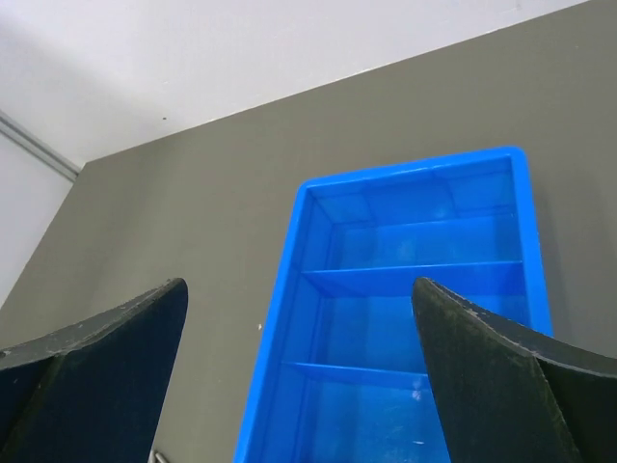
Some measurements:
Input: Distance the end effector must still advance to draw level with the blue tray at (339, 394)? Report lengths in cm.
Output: The blue tray at (339, 394): 2.5 cm.
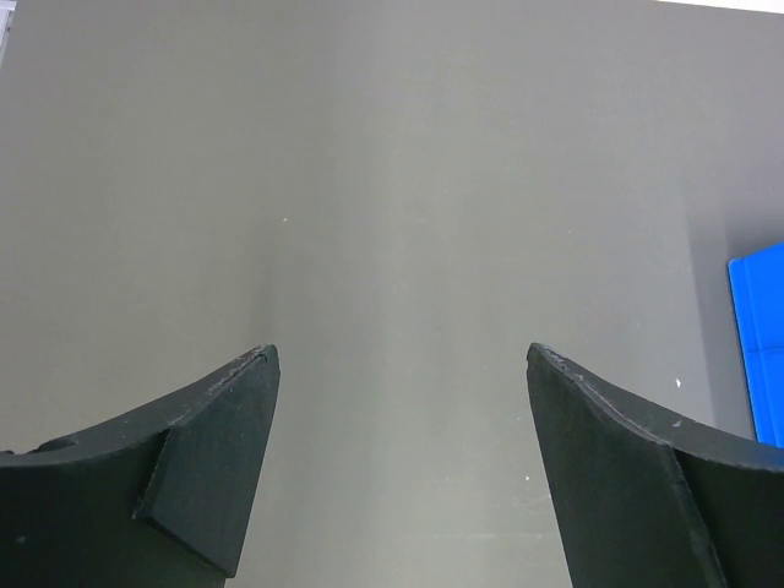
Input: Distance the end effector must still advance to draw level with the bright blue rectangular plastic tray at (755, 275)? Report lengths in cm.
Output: The bright blue rectangular plastic tray at (755, 275): 19.4 cm.
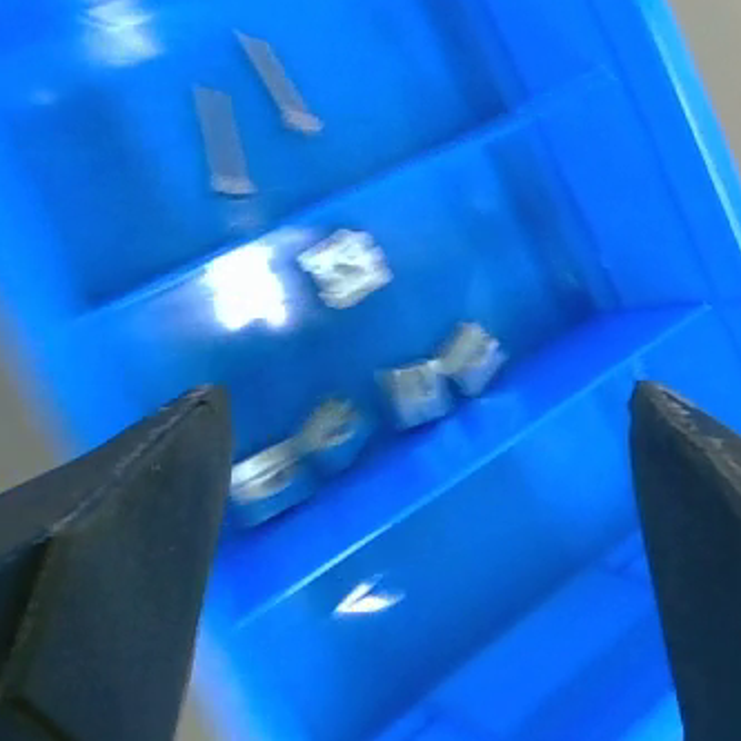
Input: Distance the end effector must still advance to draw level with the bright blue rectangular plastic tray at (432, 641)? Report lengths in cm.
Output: The bright blue rectangular plastic tray at (432, 641): 1.8 cm.
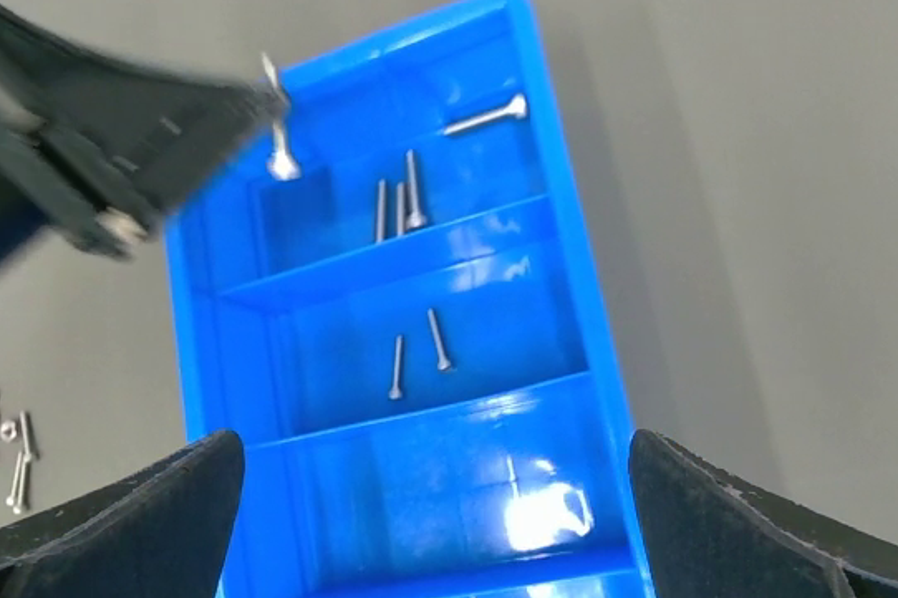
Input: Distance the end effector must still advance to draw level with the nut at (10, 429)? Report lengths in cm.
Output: The nut at (10, 429): 16.8 cm.
